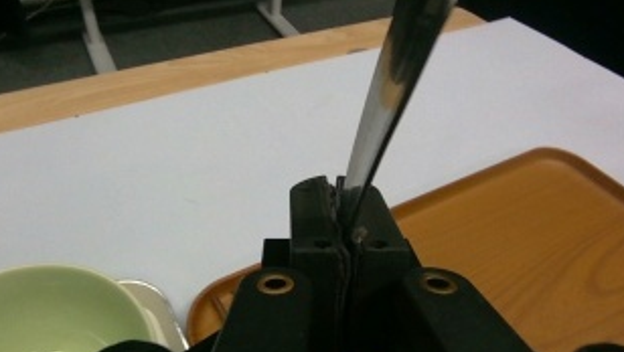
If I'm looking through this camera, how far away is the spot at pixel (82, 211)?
12.6 inches
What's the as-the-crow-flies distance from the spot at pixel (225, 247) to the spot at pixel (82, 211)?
4.5 inches
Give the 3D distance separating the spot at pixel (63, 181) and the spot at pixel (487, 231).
13.2 inches
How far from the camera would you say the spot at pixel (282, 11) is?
77.1 inches
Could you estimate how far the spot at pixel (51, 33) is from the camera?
65.8 inches
